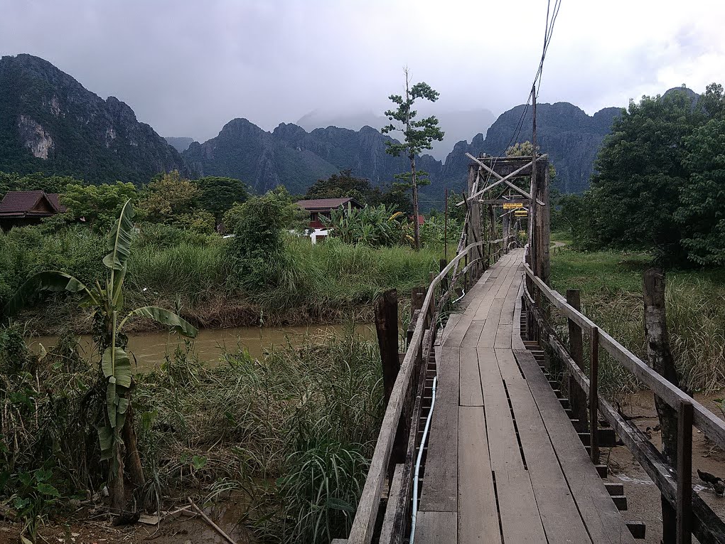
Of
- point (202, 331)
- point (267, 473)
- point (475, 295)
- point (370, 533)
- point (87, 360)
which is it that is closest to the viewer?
point (370, 533)

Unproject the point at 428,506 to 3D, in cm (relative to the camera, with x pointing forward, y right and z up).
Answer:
(286, 36, -127)

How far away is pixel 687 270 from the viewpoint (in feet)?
50.0

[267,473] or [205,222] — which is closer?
[267,473]

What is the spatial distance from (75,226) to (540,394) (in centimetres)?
2298

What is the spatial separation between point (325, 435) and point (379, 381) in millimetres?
1053

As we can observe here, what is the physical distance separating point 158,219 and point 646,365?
32868 millimetres

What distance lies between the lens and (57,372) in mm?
5707

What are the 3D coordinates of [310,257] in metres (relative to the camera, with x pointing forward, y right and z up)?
(15.38, -1.53, 0.44)

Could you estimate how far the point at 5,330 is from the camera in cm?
556

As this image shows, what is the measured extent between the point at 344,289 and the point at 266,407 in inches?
339

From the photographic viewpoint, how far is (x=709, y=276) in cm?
1306

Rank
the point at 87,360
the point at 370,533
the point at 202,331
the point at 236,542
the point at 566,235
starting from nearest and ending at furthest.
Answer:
1. the point at 370,533
2. the point at 236,542
3. the point at 87,360
4. the point at 202,331
5. the point at 566,235

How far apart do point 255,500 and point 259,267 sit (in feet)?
33.3

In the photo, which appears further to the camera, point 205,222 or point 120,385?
point 205,222

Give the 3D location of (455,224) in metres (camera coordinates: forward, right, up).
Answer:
(29.75, 5.28, 2.69)

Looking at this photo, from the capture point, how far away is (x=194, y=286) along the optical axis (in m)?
14.3

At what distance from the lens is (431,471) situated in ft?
10.7

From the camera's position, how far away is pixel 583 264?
1841cm

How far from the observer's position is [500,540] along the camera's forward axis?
2.54 meters

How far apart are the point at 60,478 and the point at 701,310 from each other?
8.71m

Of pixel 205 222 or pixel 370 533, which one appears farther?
pixel 205 222

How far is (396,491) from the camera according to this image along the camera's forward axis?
268 centimetres
